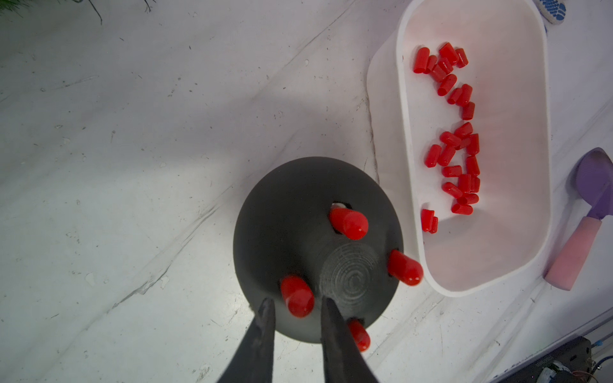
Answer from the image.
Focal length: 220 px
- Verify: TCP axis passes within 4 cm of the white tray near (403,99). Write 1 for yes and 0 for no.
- 0
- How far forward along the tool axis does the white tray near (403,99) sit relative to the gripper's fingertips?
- 11.4 cm
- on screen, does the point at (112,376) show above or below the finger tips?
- below
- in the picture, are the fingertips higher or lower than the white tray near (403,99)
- lower
